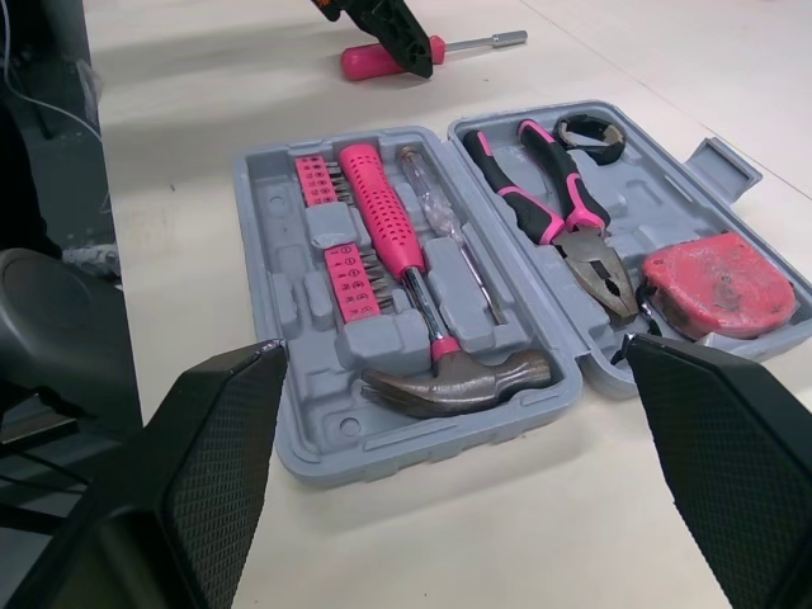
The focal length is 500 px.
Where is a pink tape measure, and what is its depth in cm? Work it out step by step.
Location: (717, 286)
Endpoints: (655, 306), (783, 274)
Size in the image = √((783 - 655)² + (306 - 274)²) = 132 px
Actual size ≈ 6.0 cm
Distance from the camera = focal length · actual size / size in the image = 500 · 6.0 / 132 = 22.7 cm
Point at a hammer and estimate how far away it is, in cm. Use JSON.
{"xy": [456, 385], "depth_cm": 19.7}
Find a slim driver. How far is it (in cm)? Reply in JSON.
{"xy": [437, 221], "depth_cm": 26.1}
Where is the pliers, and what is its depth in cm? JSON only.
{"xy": [593, 259], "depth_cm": 24.5}
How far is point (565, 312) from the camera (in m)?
0.224
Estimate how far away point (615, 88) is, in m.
0.396
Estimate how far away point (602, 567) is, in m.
0.173
